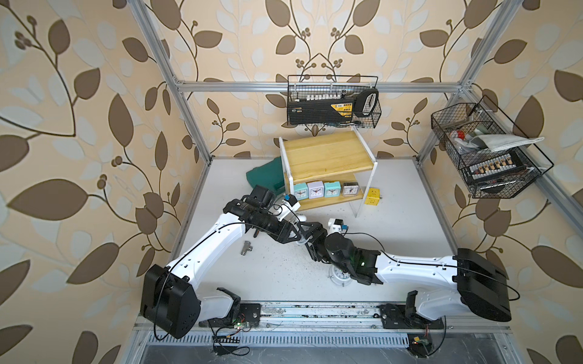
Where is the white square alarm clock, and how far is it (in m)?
(315, 189), 0.844 m
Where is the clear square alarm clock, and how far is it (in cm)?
(351, 188), 84.7 cm
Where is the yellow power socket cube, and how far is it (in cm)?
(373, 197), 100.2 cm
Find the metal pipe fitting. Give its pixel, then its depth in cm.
(247, 246), 89.8 cm
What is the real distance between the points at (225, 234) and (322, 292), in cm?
48.5
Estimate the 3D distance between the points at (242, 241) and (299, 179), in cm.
41.4
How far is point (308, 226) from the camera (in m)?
0.73
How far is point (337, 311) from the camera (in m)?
0.77
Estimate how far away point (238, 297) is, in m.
0.70
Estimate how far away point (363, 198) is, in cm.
87.6
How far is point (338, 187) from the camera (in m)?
0.84
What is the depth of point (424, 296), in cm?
61.7
